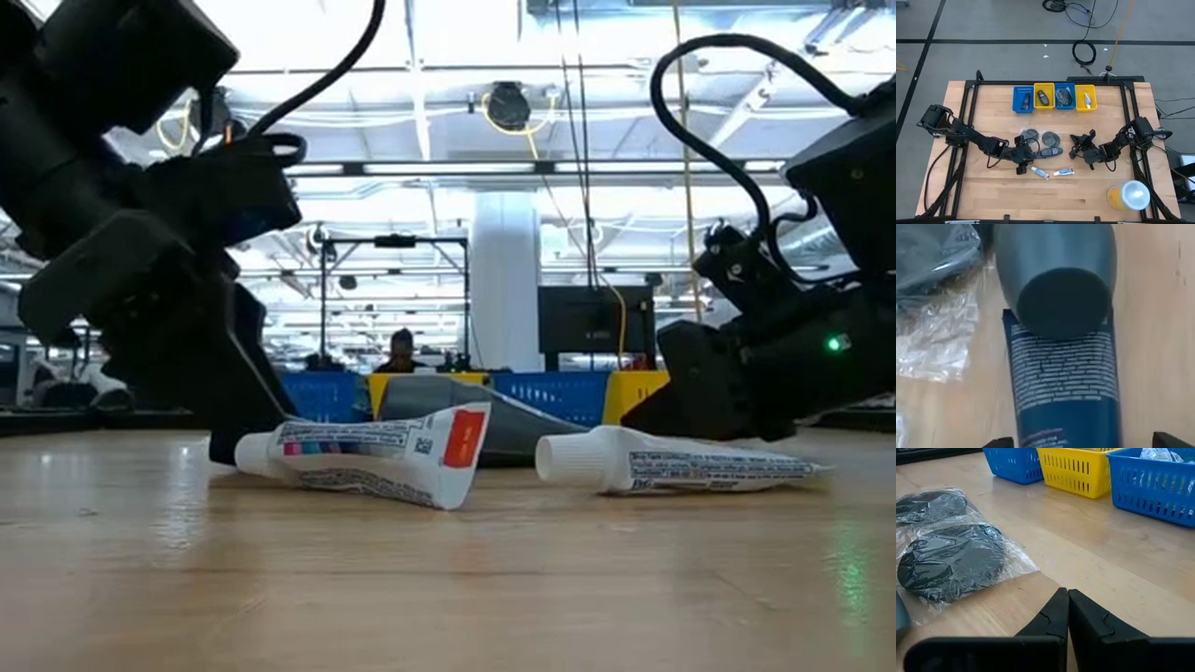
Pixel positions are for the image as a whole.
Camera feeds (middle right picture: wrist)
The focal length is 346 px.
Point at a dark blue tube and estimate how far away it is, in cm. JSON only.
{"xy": [1062, 402], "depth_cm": 10.4}
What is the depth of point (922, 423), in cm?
12.5
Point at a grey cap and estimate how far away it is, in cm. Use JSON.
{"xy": [1057, 254], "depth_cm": 9.9}
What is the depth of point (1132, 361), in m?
0.131
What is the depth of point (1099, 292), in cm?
10.2
